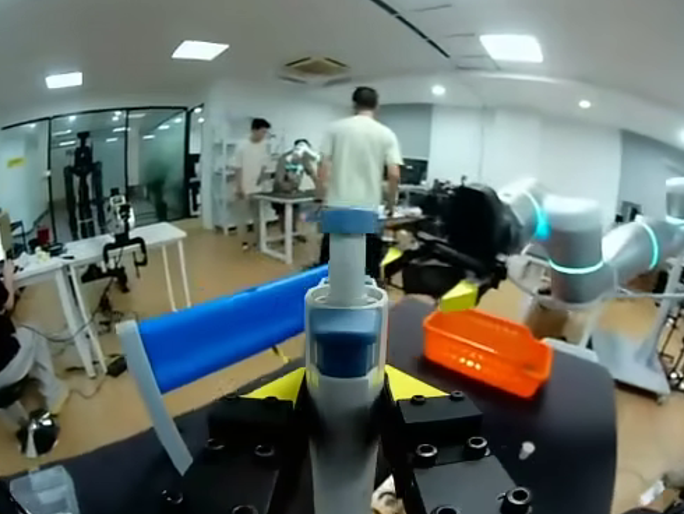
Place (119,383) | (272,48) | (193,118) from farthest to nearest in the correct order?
(193,118) → (272,48) → (119,383)

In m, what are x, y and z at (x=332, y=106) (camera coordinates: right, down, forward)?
(-0.189, -3.129, 5.628)

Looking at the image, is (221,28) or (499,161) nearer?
(221,28)

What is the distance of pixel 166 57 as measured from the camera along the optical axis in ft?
8.701

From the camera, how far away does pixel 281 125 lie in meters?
4.833

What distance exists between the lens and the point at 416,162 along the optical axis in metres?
5.646

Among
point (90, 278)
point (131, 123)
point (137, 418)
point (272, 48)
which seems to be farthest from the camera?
point (131, 123)

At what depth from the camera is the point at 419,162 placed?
5.613m

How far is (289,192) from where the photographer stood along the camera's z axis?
3444mm

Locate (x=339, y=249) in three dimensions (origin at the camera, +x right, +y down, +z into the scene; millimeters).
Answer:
(-1, -2, 91)

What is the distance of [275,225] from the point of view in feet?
16.208

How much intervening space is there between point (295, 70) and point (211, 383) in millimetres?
4256

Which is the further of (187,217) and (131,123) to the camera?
(187,217)

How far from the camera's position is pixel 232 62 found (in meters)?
3.254

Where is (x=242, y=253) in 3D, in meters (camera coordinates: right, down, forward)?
(-1.255, -0.044, 3.594)

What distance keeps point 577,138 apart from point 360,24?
12.750ft

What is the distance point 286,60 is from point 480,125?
3.539 meters

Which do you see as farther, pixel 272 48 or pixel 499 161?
pixel 499 161

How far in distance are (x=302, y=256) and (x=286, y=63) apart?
107.94 inches

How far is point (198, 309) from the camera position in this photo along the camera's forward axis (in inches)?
10.24

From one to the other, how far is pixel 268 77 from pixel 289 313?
196.22 inches

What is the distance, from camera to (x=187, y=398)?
51.50 inches

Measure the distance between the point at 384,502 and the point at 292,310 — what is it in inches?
10.01
